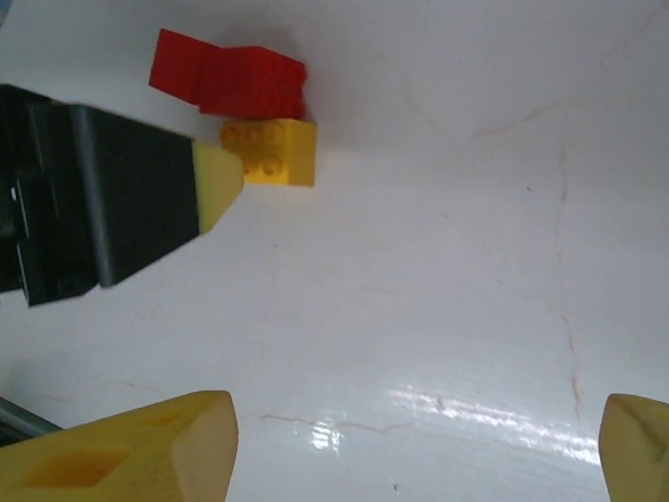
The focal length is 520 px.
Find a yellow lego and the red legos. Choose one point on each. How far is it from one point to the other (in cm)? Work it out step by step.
Yellow lego: at (271, 153), depth: about 25.0 cm
Red legos: at (228, 76), depth: about 24.8 cm
Difference in the image plane: about 4.2 cm
Depth difference = 25.0 - 24.8 = 0.2 cm
Total distance = sqrt(difference in the image plane^2 + depth difference^2) = sqrt(4.2^2 + 0.2^2) = 4.2 cm
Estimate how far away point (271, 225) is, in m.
0.28
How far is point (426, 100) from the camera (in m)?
0.23
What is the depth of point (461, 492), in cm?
22.5
